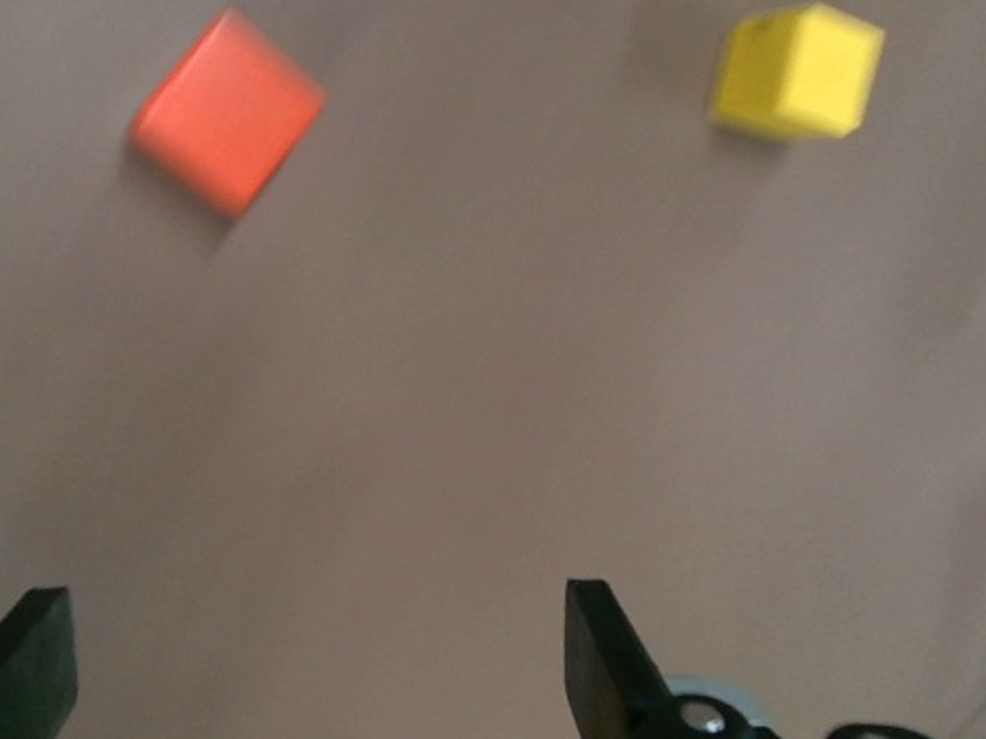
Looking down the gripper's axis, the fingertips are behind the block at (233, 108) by 15.4 centimetres.
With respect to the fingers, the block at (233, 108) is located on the left.
